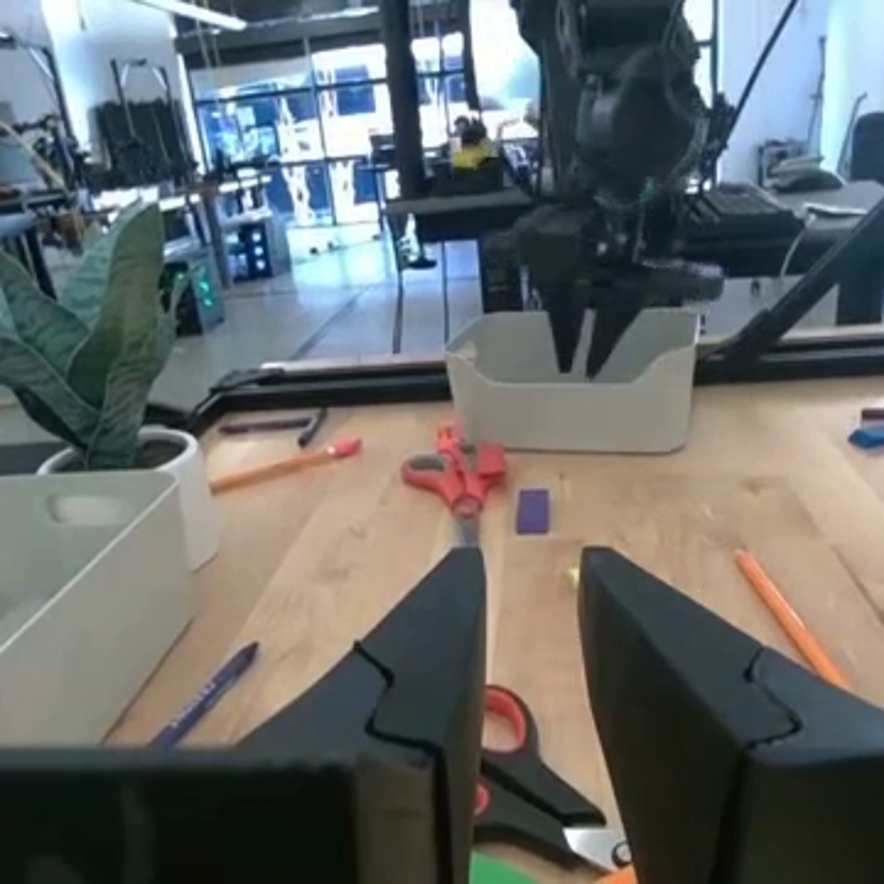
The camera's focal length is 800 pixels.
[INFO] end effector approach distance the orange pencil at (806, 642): 21.9 cm
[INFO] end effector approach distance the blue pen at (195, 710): 20.5 cm
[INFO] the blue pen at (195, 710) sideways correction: 13.4 cm to the left
